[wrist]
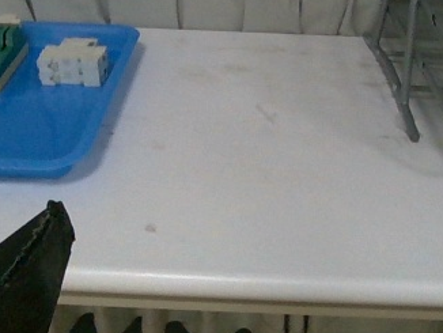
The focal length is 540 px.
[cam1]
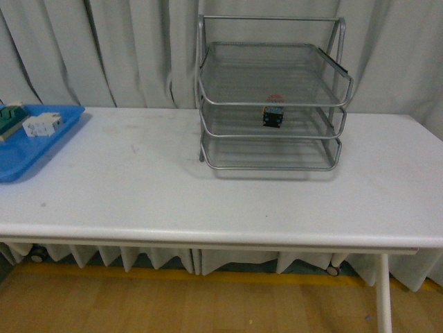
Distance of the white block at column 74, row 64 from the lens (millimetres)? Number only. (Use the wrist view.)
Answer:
644
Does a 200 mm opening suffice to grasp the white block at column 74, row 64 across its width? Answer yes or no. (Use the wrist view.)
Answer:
Yes.
